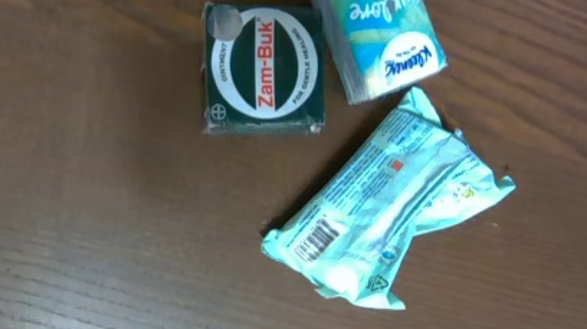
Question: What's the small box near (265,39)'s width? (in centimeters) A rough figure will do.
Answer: ~6 centimetres

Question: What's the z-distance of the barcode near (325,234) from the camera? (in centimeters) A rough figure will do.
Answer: ~24 centimetres

